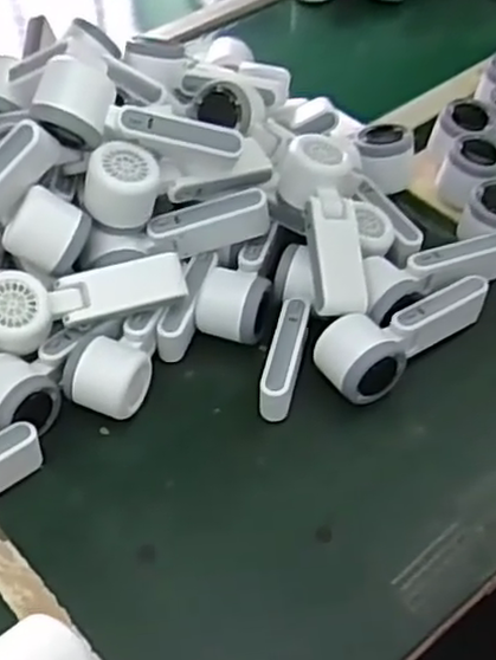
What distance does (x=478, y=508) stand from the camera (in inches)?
22.52

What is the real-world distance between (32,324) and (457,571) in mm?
368

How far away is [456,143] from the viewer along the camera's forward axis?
2.581ft

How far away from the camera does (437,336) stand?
0.665 m

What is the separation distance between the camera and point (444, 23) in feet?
3.865

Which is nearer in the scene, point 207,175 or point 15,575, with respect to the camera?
point 15,575

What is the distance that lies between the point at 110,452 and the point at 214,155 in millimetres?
257

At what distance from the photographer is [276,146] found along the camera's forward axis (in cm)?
72.9

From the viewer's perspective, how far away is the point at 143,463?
589 millimetres

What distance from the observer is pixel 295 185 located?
0.678 m

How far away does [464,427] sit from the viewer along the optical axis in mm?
640

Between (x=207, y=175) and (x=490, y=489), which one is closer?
(x=490, y=489)

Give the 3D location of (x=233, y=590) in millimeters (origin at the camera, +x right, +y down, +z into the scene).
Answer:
(-10, 183, 521)

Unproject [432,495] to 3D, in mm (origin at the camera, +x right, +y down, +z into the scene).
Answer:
(140, 126, 579)

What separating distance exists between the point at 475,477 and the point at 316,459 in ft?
0.406

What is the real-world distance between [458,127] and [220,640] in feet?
1.824

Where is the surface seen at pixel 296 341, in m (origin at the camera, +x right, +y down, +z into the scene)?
(0.039, 0.011, 0.631)

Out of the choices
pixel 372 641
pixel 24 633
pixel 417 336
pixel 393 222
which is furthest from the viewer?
pixel 393 222

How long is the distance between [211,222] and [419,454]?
0.854 ft

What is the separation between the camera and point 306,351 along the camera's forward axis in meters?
0.656

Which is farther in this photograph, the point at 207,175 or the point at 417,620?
the point at 207,175

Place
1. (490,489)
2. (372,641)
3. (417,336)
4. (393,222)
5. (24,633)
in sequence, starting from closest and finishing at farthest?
(24,633) < (372,641) < (490,489) < (417,336) < (393,222)

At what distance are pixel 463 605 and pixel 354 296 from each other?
25.3cm
